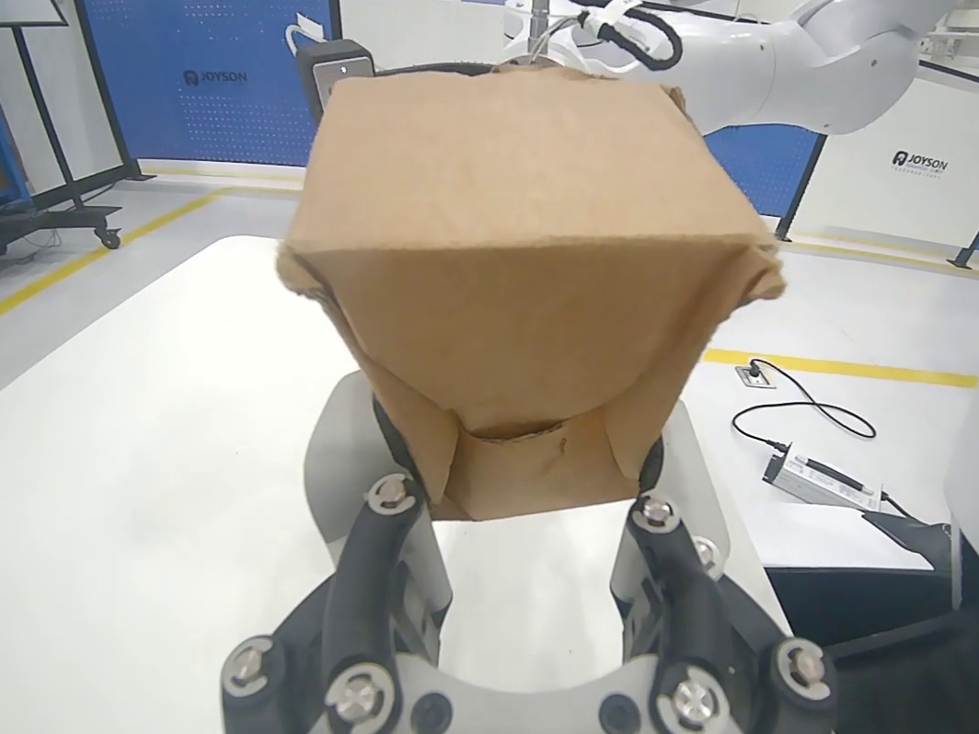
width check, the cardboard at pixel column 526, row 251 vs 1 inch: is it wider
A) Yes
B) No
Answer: A
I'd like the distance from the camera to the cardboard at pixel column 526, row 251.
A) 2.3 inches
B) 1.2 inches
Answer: A
